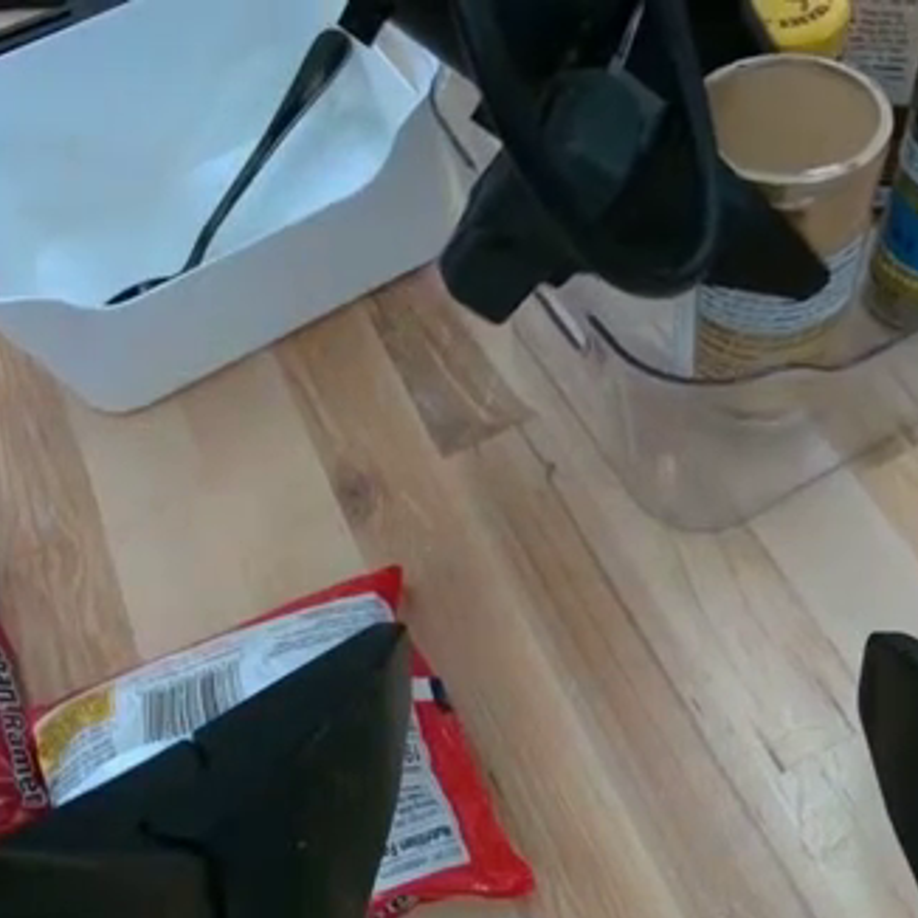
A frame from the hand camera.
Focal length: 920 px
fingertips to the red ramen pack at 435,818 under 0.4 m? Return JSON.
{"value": true}
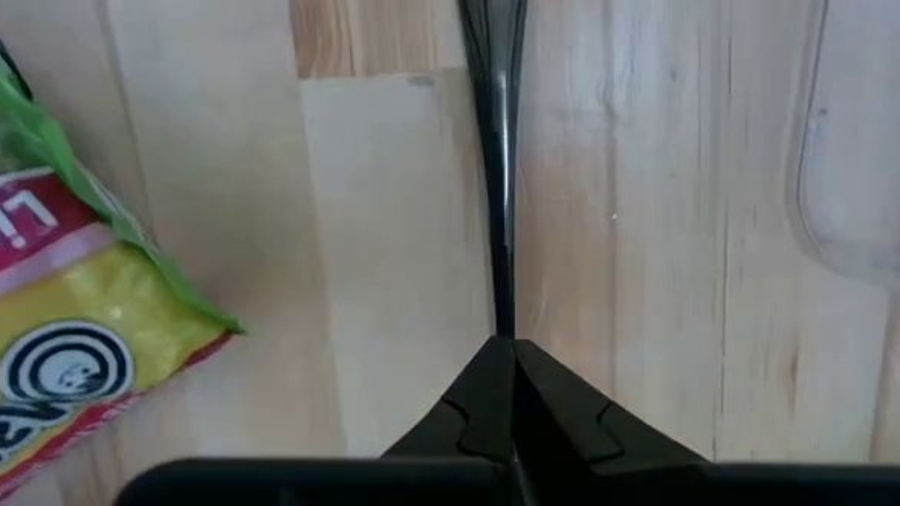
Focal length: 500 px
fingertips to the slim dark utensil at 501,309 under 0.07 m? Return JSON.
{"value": true}
